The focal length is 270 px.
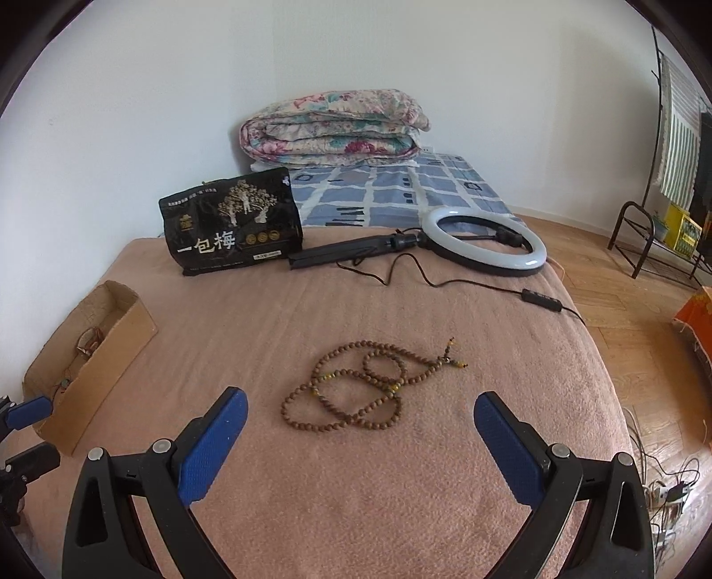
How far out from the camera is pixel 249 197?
1.222ft

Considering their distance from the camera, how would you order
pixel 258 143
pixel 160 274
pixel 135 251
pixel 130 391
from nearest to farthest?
pixel 130 391 → pixel 160 274 → pixel 135 251 → pixel 258 143

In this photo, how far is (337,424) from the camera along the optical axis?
223 millimetres

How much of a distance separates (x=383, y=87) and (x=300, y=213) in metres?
1.04

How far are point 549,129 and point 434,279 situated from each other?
1.53m

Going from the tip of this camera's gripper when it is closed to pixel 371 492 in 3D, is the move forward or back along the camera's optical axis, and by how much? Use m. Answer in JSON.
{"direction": "forward", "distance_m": 0.055}

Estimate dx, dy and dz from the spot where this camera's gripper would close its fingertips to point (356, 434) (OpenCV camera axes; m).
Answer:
(-0.003, 0.073, 0.095)

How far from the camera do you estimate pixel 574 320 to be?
1.044 feet

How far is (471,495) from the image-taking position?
6.81 inches

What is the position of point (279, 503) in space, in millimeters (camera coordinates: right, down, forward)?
(-64, 158, 176)

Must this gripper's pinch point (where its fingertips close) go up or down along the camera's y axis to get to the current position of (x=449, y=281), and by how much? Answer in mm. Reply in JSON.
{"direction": "up", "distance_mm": 77}

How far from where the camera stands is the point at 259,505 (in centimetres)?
17.2

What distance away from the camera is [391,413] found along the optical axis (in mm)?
238

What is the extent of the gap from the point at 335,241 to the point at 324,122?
2.366 ft

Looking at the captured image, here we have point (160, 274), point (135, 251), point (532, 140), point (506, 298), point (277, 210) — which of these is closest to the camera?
point (506, 298)

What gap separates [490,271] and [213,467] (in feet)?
1.39

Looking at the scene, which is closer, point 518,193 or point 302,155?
point 302,155

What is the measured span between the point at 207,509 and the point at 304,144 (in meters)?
1.11

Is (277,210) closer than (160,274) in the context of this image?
Yes

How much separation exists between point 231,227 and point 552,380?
49.7 cm

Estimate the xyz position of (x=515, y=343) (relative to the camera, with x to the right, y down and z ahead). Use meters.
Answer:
(0.190, 0.042, 0.291)

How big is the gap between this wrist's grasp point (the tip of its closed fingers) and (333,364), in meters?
0.16

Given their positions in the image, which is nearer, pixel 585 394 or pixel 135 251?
pixel 585 394

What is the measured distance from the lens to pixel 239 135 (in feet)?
2.83

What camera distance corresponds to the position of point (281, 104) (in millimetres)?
815

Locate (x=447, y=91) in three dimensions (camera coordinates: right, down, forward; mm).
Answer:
(458, -1126, 1027)

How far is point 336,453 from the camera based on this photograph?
21.1 cm
